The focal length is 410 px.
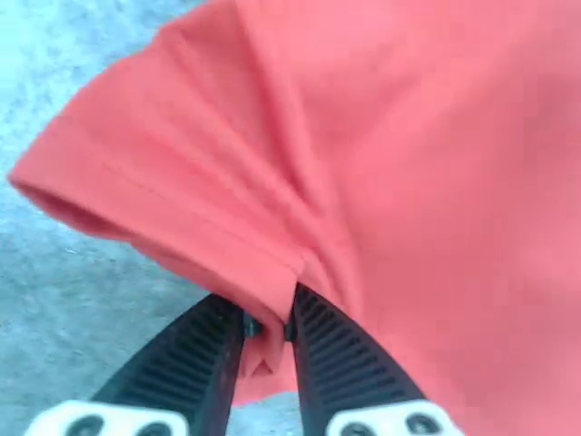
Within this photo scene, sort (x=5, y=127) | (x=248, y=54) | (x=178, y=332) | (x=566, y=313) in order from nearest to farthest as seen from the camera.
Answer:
(x=178, y=332), (x=248, y=54), (x=5, y=127), (x=566, y=313)

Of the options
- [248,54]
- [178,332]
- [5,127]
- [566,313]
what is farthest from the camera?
[566,313]

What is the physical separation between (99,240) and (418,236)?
4.92 inches

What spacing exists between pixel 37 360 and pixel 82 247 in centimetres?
6.6

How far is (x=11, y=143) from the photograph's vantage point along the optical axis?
14.5 centimetres

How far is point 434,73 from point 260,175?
6.5cm

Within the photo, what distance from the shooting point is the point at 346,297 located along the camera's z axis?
0.157 metres

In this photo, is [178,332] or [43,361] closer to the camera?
[178,332]

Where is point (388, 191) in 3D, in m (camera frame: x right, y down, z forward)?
(0.032, -0.010, 0.147)

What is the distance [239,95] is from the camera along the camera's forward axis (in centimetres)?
12.8

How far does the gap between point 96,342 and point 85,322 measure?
11 mm

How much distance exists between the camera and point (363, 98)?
13.3 centimetres

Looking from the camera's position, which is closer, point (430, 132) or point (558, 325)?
point (430, 132)

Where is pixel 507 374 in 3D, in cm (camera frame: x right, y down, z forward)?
(9.0, 6.8, 17.8)

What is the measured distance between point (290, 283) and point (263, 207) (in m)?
0.027

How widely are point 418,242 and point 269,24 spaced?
0.092 meters

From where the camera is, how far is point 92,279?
17.0 centimetres

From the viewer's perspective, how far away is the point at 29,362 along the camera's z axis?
0.187 meters

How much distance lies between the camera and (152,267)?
168mm

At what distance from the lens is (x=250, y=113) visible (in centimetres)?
13.0

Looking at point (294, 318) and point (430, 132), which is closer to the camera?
point (294, 318)

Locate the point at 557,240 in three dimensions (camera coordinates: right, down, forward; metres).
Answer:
(0.099, 0.008, 0.157)

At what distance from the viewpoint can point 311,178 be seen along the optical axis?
139 mm
